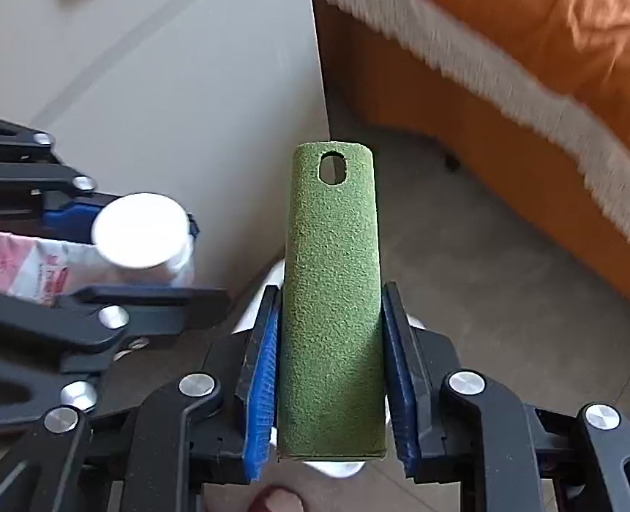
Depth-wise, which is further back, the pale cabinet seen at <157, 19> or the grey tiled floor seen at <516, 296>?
The grey tiled floor.
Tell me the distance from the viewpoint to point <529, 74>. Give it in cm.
44.4 cm.
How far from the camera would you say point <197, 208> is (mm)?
504 mm.
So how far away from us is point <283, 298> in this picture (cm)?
11.2 cm.
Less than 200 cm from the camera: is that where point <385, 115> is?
Yes.
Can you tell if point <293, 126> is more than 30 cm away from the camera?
Yes.
